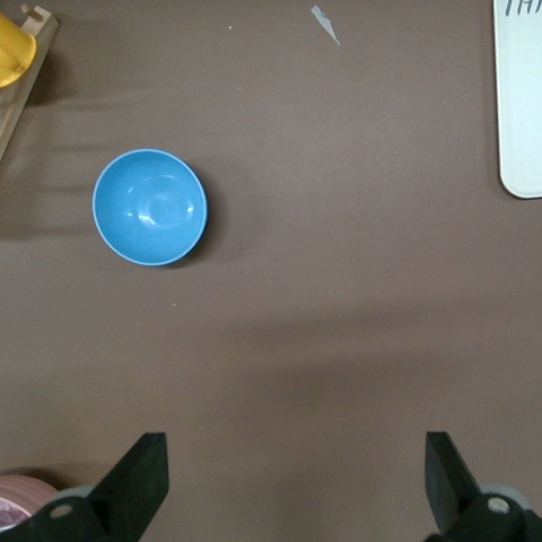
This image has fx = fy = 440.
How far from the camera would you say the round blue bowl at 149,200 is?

Close to 54.1 cm.

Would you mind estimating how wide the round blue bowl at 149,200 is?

13.0 cm

